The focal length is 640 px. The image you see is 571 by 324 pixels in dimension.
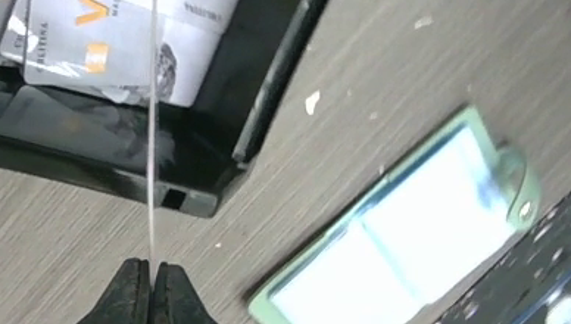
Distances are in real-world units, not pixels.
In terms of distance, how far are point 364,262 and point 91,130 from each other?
0.20 m

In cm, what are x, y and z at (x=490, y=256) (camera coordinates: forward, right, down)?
(42.6, 12.5, 6.0)

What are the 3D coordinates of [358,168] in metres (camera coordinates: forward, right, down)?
(0.339, 0.035, 0.004)

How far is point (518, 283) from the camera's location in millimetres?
450

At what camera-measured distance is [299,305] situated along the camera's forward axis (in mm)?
352

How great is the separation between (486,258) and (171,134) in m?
0.26

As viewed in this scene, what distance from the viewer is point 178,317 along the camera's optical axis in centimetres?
9.8

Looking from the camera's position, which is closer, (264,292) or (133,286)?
(133,286)

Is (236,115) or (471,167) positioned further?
(471,167)

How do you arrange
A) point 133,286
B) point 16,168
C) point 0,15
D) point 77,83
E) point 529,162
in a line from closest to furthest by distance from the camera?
point 133,286
point 16,168
point 0,15
point 77,83
point 529,162

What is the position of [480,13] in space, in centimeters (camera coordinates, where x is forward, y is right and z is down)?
(33.3, 9.1, -7.1)

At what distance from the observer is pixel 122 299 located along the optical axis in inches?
4.19

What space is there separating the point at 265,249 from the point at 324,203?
0.04 metres

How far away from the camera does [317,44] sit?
0.971ft

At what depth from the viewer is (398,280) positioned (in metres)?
0.38

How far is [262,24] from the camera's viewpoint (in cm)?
24.1

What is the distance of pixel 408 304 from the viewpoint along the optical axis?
395 mm

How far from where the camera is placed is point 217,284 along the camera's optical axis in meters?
0.33

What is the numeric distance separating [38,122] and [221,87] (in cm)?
8.1

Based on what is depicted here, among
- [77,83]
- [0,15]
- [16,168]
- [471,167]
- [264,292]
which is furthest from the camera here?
[471,167]

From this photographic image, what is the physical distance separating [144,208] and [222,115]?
6.8 centimetres

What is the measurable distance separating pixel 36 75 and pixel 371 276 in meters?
0.23

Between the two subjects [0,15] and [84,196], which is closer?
[0,15]
